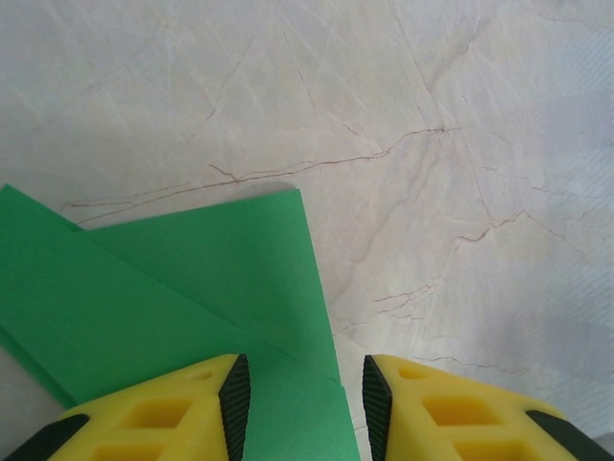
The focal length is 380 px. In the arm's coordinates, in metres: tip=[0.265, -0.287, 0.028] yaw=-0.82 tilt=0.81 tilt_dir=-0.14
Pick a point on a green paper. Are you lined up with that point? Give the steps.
Green paper: pixel (92, 322)
Spot straight below the gripper: (277, 362)
Error right in the image: about -0.044 m
Error up in the image: about 0.017 m
Image right, in the arm's axes = (cos(yaw), sin(yaw)) = (cos(-0.82), sin(-0.82)) = (0.682, -0.731)
Image up, in the arm's axes = (-sin(yaw), cos(yaw)) = (0.731, 0.682)
Move = error right * image right + error up * image up = -0.044 * (0.682, -0.731) + 0.017 * (0.731, 0.682) = (-0.018, 0.044) m
New position = tip + move = (0.265, -0.287) + (-0.018, 0.044) = (0.247, -0.243) m
Length of the move = sqrt((-0.018)^2 + 0.044^2) = 0.048 m
Lined up (within 0.02 m)? 0.048 >= 0.02, so no
